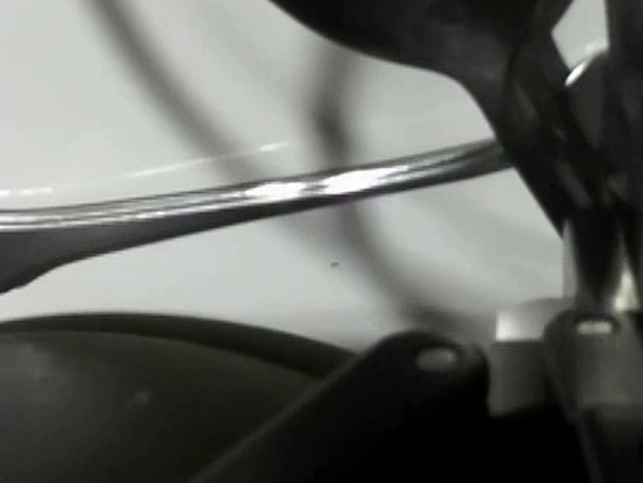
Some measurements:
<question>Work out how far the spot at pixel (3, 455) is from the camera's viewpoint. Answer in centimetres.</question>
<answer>17.6 centimetres</answer>
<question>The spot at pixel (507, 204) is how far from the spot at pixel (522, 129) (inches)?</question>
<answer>0.8 inches</answer>
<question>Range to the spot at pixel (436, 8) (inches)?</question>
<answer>5.8 inches</answer>
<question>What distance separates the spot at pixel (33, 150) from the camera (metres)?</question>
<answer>0.184 metres</answer>
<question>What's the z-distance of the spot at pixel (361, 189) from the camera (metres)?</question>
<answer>0.180 metres</answer>
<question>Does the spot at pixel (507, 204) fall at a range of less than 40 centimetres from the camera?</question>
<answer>yes</answer>
